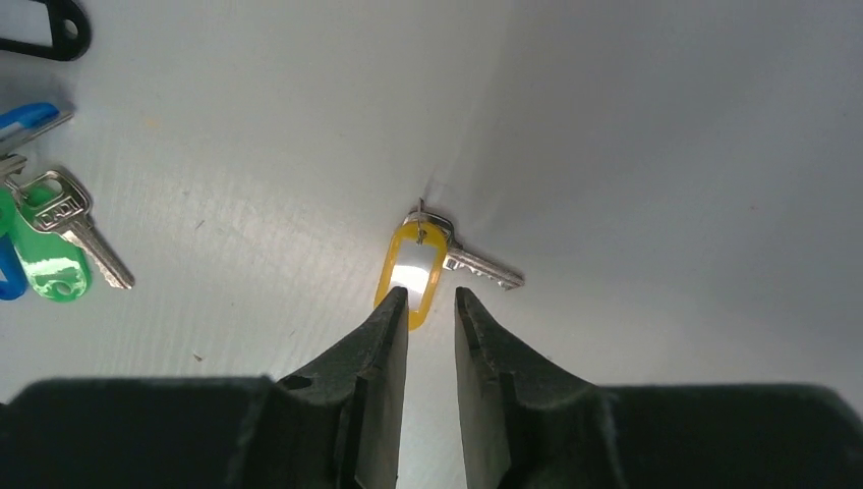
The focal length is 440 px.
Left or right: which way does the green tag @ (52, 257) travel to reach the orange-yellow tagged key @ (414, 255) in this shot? right
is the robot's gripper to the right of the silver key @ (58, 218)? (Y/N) Y
